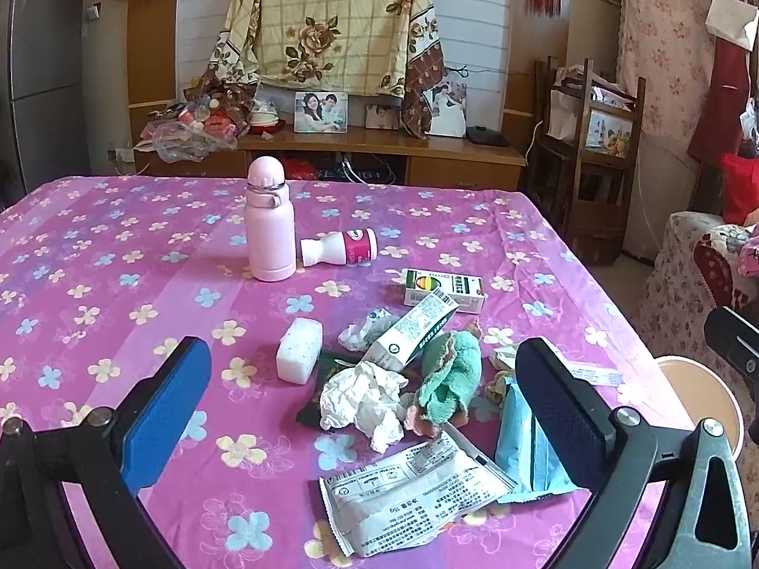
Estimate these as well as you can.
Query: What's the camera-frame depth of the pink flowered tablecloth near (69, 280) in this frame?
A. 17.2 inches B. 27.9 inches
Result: A.
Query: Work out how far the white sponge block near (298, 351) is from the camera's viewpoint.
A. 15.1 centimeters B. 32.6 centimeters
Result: B.
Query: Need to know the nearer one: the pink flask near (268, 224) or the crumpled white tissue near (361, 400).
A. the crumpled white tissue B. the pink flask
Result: A.
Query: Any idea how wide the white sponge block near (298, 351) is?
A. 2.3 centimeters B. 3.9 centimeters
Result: B.
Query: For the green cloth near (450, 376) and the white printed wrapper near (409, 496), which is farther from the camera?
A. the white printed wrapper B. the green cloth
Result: B.
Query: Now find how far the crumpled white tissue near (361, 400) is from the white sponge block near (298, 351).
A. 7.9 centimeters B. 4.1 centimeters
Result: A.
